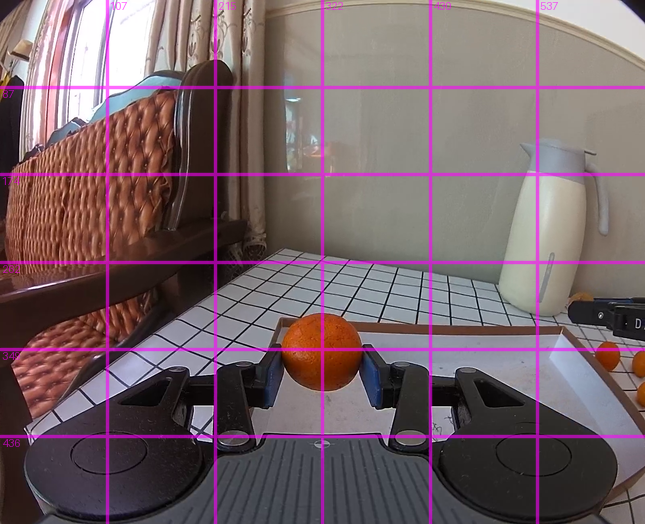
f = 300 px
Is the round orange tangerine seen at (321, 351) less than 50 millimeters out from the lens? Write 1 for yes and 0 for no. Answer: 0
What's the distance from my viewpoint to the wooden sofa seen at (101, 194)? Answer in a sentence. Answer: The camera sees the wooden sofa seen at (101, 194) at a depth of 536 millimeters.
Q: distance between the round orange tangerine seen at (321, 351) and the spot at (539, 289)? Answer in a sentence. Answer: The distance separating the round orange tangerine seen at (321, 351) and the spot at (539, 289) is roughly 414 millimeters.
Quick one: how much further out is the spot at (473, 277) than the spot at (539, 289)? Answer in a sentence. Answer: The spot at (473, 277) is farther from the camera than the spot at (539, 289) by 176 millimeters.
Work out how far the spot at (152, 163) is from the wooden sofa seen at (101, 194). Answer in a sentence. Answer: The vector from the spot at (152, 163) to the wooden sofa seen at (101, 194) has a length of 196 millimeters.
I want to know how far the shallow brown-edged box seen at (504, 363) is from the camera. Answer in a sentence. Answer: The shallow brown-edged box seen at (504, 363) has a depth from the camera of 285 millimeters.
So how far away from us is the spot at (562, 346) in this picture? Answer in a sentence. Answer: The distance from the camera to the spot at (562, 346) comes out to 267 millimeters.
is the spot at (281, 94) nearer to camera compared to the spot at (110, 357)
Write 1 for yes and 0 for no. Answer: 0
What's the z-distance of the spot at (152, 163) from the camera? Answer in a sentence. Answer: The z-distance from the camera to the spot at (152, 163) is 476 millimeters.
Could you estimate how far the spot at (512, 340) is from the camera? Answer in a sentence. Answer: The range from the camera to the spot at (512, 340) is 281 millimeters.
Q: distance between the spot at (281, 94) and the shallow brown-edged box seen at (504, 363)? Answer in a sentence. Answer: The spot at (281, 94) and the shallow brown-edged box seen at (504, 363) are 630 millimeters apart.
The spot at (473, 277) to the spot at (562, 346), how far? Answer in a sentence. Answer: The Euclidean distance from the spot at (473, 277) to the spot at (562, 346) measures 295 millimeters.
